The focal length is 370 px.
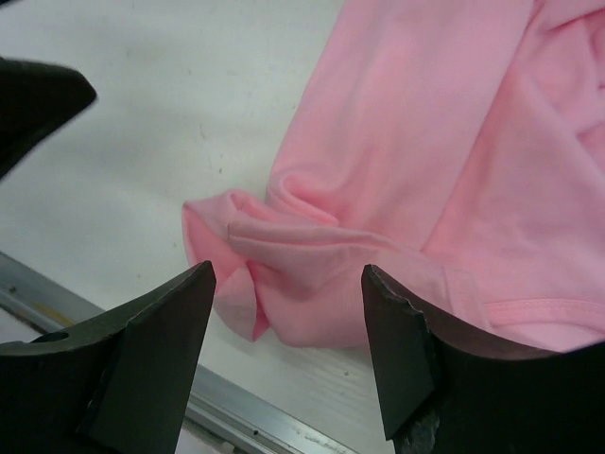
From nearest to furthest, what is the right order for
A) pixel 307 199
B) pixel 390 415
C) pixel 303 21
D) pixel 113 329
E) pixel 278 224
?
pixel 113 329
pixel 390 415
pixel 278 224
pixel 307 199
pixel 303 21

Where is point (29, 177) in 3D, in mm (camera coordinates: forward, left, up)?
(332, 248, 50)

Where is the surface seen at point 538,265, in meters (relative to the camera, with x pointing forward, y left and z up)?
(0.216, -0.139, -0.019)

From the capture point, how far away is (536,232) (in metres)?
0.219

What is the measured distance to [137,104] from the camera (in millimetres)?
312

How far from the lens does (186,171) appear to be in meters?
0.289

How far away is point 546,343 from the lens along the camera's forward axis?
0.210 meters

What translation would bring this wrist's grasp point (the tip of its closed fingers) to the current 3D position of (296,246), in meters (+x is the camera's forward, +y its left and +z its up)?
(0.053, -0.003, 0.009)

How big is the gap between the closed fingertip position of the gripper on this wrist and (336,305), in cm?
7.2

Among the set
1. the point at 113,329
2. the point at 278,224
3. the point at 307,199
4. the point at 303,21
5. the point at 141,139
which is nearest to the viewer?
the point at 113,329

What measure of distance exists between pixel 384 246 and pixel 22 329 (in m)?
0.310

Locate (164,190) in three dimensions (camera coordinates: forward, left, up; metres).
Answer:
(0.292, 0.110, 0.033)

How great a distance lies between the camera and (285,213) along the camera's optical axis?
0.813 feet

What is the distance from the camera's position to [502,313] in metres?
0.217

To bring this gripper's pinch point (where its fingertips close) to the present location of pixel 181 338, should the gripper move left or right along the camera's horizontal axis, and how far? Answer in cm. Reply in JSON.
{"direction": "left", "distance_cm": 3.1}

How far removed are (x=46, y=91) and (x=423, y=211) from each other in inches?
7.95

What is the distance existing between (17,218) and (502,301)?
0.395 m

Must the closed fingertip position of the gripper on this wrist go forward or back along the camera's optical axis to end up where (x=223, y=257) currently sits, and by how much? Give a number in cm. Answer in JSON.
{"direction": "forward", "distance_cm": 7.0}

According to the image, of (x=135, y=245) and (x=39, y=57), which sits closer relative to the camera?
(x=135, y=245)

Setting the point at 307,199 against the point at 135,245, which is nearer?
the point at 307,199

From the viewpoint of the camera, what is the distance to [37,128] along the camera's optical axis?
0.124 m

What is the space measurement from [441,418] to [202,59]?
0.310 metres

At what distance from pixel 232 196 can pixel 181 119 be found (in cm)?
12.5

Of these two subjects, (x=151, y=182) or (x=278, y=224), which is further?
(x=151, y=182)

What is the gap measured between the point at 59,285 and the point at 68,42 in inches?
8.93

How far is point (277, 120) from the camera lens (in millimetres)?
275

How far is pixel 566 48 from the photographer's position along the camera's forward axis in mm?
228
